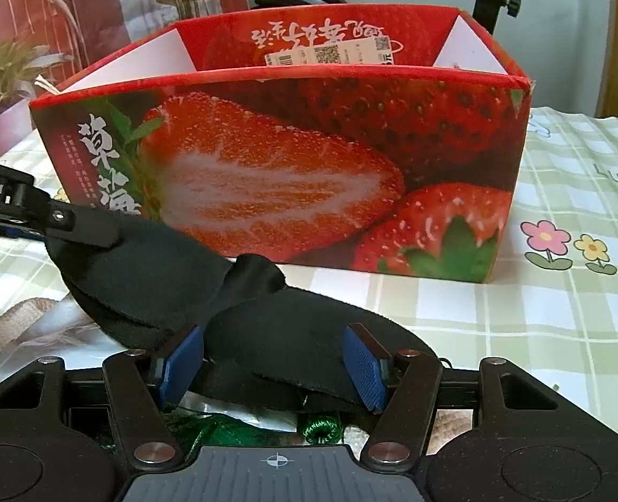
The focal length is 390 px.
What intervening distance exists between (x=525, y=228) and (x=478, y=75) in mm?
156

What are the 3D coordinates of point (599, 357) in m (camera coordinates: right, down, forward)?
(0.168, 0.061, 0.178)

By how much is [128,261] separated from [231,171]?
2.99 inches

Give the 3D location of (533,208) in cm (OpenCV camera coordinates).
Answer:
(18.2, -3.3, 28.3)

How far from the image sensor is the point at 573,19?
82.7 centimetres

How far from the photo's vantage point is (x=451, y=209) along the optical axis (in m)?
0.202

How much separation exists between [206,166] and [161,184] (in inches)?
1.53

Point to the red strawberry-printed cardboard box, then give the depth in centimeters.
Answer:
[285, 168], 20.8 centimeters

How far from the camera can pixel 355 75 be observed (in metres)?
0.165

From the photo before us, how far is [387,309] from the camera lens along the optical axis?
0.746 ft

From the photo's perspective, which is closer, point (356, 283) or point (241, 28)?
point (356, 283)

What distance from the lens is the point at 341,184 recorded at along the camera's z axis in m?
0.208

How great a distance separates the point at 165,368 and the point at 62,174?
0.234 meters

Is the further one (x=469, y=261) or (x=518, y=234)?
(x=518, y=234)

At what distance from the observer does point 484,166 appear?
180mm

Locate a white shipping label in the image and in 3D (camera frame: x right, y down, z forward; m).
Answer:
[334,54], at (0.029, -0.196, 0.365)

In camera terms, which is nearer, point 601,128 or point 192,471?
point 192,471

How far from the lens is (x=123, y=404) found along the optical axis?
0.067 meters

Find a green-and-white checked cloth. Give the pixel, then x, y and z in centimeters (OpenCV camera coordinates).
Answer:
[583, 312], at (17.2, 3.9, 20.3)

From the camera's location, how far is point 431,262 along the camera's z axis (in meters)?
0.230
